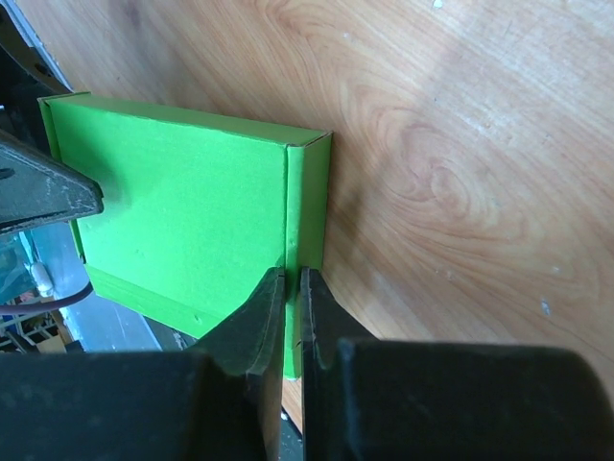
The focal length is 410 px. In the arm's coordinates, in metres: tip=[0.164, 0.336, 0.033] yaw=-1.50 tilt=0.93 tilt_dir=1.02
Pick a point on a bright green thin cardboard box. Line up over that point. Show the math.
Bright green thin cardboard box: pixel (213, 180)
Going straight down, the gripper lands at: (323, 257)
Gap right in the picture ≈ -0.021 m
Gap up in the picture ≈ 0.034 m
Picture right, in the arm's axes = (cos(yaw), sin(yaw)) = (cos(-1.50), sin(-1.50)) = (0.071, -0.997)
Picture up, in the arm's axes = (-sin(yaw), cos(yaw)) = (0.997, 0.071)
Move = gap right * picture right + gap up * picture up = -0.021 * (0.071, -0.997) + 0.034 * (0.997, 0.071) = (0.032, 0.023) m
Goal = tip + move = (0.164, 0.336) + (0.032, 0.023) = (0.196, 0.359) m
Length of the move = sqrt(0.032^2 + 0.023^2) = 0.039 m
Already lined up (within 0.02 m)? 0.039 >= 0.02, so no
